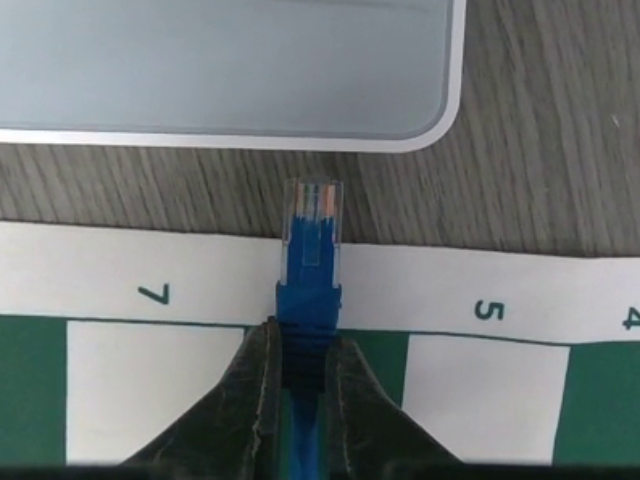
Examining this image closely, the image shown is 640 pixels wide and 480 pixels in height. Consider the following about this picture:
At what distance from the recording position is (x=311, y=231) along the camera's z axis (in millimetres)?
132

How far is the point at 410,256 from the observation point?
154 mm

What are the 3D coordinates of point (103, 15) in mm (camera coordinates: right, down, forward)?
(-42, -43, 136)

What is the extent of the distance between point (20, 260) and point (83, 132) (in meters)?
0.029

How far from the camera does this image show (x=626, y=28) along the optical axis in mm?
154

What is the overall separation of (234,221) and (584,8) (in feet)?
0.289

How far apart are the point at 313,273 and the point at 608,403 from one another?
0.085m

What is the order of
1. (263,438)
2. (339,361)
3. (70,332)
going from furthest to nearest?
(70,332) → (339,361) → (263,438)

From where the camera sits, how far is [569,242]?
6.28 inches

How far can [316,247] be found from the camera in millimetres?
132

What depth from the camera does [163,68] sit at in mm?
139

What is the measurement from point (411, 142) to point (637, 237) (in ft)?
0.195

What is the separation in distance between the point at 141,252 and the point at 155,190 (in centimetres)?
1.3

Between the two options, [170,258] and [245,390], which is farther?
[170,258]

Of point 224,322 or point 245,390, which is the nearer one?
point 245,390

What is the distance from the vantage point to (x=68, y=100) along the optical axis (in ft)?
0.452

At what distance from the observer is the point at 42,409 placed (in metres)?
0.148

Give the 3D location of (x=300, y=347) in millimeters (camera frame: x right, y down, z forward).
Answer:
(-4, 20, 132)

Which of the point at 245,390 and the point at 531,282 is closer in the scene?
the point at 245,390

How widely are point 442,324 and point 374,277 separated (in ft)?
0.063

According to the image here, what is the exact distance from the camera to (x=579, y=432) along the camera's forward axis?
0.544 feet

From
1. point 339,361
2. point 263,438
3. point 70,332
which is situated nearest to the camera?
point 263,438

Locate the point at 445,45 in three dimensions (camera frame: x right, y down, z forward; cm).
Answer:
(2.6, -4.0, 14.6)
